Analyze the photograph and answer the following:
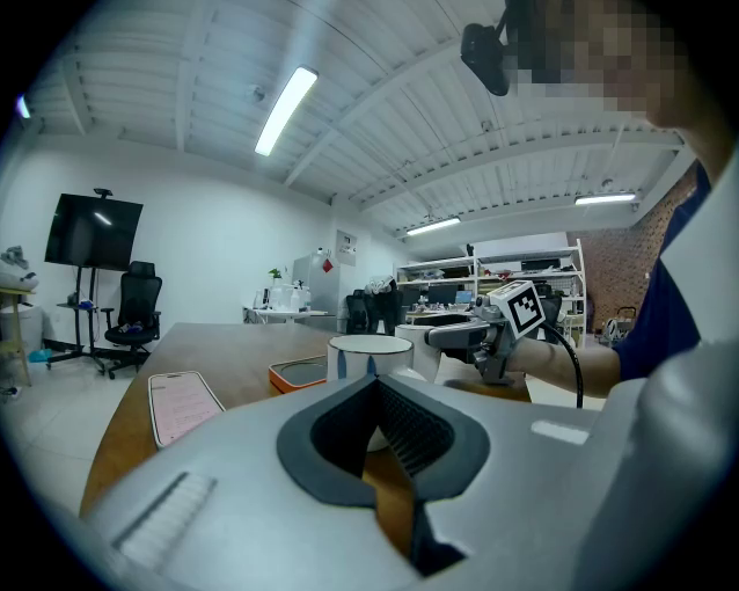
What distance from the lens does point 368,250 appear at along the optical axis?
378.5 cm

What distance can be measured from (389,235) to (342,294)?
7.081 ft

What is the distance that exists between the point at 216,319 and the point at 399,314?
241.4cm

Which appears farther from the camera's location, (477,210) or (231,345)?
(477,210)

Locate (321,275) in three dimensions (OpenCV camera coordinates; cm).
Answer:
(-66.6, -28.0, 236.3)

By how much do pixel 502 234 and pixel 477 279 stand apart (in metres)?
1.380

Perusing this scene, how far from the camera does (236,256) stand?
2090mm

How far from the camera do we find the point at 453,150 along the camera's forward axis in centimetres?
185.4

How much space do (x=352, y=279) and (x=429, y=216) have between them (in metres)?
2.174

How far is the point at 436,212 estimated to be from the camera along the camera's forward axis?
3.615 metres

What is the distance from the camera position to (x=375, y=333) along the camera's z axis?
2289 millimetres

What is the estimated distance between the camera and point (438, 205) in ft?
10.891

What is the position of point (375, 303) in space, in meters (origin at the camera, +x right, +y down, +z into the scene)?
(0.082, 0.097, 2.242)

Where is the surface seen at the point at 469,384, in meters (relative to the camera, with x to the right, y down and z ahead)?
(0.171, 0.154, 0.258)

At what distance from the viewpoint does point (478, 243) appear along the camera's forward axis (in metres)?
4.089

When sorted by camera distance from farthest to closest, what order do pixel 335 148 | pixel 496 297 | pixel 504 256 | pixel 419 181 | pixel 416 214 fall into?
pixel 416 214 > pixel 504 256 > pixel 419 181 > pixel 335 148 > pixel 496 297

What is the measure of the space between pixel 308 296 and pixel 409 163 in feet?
7.967

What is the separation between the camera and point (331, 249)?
313.4 cm

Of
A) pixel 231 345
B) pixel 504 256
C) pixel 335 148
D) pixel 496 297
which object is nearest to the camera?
pixel 496 297

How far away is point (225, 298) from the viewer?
198.9 cm

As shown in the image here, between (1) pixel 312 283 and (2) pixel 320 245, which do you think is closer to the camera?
(1) pixel 312 283

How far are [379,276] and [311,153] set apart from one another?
1.928 m
